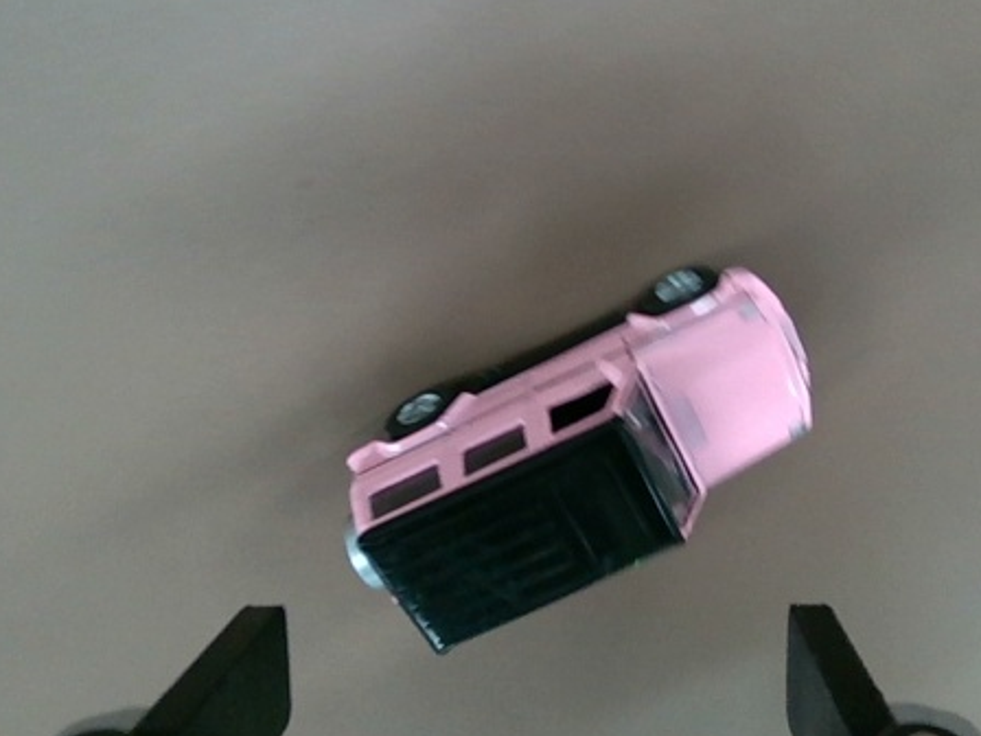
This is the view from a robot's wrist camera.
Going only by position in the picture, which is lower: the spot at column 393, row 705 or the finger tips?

The spot at column 393, row 705

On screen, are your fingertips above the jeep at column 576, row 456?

No

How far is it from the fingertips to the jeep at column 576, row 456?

About 4.6 cm

